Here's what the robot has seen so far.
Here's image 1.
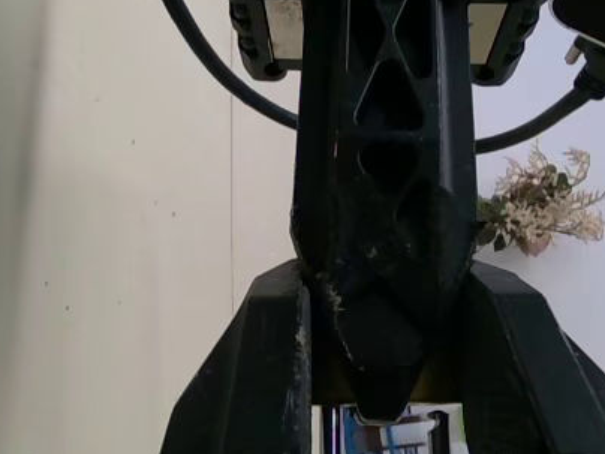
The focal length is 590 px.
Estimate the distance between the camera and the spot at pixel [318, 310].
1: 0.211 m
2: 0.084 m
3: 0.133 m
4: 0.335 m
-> 2: 0.084 m
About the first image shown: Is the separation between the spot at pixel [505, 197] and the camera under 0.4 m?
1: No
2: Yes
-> 1: No
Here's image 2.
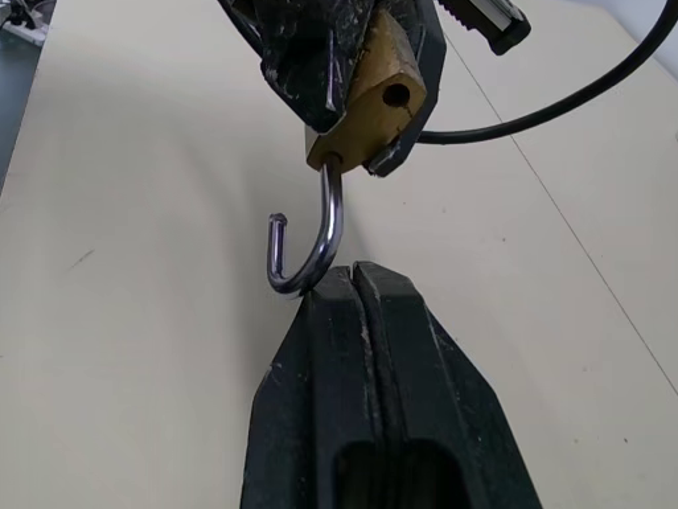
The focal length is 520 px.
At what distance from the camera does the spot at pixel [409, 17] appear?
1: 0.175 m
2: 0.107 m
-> 2: 0.107 m
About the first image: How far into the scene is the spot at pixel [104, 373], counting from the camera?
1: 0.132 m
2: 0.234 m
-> 2: 0.234 m
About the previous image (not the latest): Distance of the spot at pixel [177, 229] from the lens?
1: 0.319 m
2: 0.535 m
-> 1: 0.319 m
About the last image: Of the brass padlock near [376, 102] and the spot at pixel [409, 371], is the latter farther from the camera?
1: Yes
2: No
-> 2: No
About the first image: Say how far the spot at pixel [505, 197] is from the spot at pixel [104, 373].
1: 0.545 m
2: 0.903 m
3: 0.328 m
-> 1: 0.545 m
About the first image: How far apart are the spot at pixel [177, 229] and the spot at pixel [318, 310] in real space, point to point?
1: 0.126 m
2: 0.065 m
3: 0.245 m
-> 3: 0.245 m
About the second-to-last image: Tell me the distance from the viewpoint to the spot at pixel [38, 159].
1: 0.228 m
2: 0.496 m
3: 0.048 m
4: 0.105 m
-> 1: 0.228 m
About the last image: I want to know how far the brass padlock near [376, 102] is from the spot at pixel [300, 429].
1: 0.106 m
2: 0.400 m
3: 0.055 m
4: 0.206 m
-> 3: 0.055 m
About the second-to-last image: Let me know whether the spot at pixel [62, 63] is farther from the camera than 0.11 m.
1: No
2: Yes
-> 2: Yes
